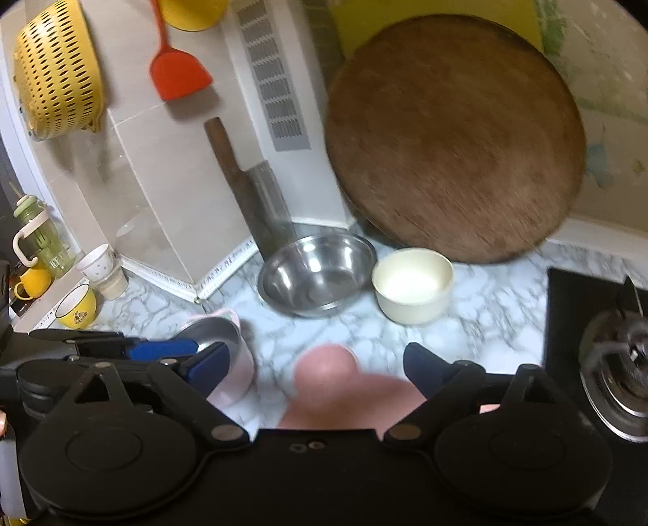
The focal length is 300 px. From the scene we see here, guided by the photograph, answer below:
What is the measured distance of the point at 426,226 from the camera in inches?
17.69

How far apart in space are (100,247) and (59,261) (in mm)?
140

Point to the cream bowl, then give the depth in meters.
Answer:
[413, 286], 0.443 meters

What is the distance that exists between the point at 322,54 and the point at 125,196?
1.297ft

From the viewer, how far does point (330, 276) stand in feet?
1.691

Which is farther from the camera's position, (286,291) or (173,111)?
(286,291)

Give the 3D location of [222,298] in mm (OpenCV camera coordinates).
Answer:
(-166, 39, 507)

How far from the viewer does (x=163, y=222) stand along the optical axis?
40.3 cm

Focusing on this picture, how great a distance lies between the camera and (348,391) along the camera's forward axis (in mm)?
295

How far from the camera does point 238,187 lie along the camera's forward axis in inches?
19.02

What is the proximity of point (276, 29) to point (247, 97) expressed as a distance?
0.472 ft

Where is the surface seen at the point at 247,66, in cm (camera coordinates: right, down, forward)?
(-11.8, -35.5, 41.3)

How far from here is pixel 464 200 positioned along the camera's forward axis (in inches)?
15.08

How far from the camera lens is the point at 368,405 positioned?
280mm

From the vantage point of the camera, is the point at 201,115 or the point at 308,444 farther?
the point at 201,115

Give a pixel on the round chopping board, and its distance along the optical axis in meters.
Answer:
[456,138], 0.328 meters

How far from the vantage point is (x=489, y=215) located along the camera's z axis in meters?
0.377

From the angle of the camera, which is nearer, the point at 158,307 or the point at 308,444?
the point at 308,444

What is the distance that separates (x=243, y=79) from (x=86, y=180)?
435 millimetres

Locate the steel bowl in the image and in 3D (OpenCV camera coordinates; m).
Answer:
(318, 274), at (0.002, -0.002, 0.524)
